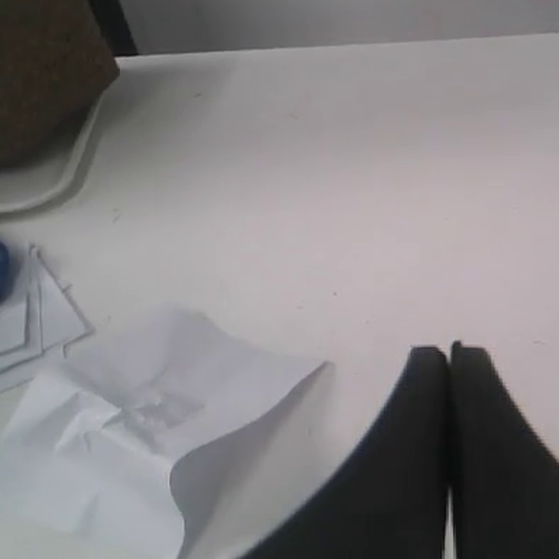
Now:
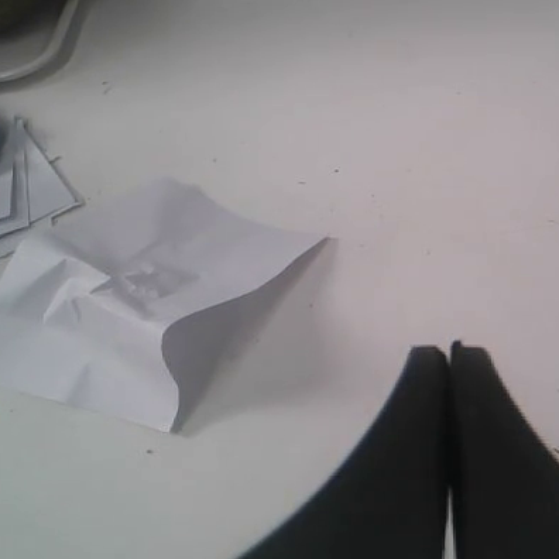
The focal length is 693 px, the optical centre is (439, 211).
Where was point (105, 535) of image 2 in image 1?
out of view
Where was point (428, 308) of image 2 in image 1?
hidden
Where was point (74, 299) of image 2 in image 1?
[86, 433]
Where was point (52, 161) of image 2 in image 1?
[64, 289]
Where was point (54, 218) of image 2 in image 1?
[65, 346]
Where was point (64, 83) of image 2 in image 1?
[76, 212]
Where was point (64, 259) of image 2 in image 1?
[77, 392]
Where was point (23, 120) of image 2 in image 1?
[37, 249]
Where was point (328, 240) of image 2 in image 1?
[326, 365]
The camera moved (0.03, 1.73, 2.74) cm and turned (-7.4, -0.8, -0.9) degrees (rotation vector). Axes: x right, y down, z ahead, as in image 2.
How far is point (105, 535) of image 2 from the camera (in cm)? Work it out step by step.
In image 1: out of view, so can't triangulate
Estimated depth ~ 24.2 cm
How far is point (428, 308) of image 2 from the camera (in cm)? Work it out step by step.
In image 1: hidden, so can't triangulate
Estimated depth ~ 30.5 cm
